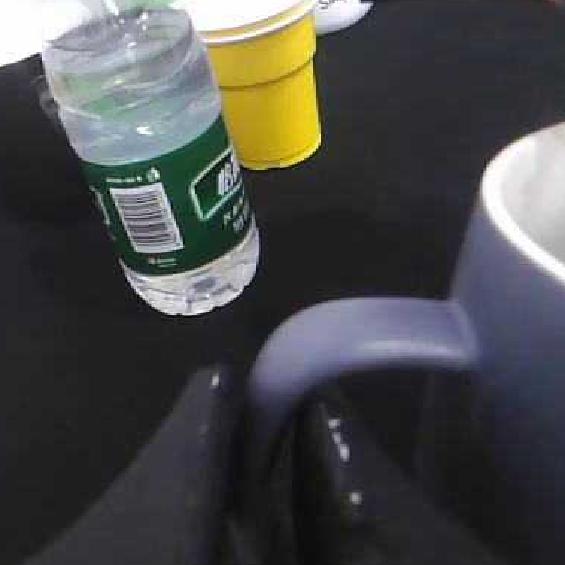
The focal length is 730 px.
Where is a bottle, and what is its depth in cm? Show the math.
Location: (136, 96)
Edges: (63, 121), (209, 70)
Apparent span = sqrt((209 - 63)^2 + (121 - 70)^2) = 155 px
Physical span ≈ 5.6 cm
Distance = focal length * physical span / apparent span = 730 * 5.6 / 155 = 26.4 cm
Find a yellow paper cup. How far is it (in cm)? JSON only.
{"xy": [252, 21], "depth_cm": 33.2}
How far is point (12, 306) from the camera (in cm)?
33.3
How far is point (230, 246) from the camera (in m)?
0.291
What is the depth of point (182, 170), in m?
0.265
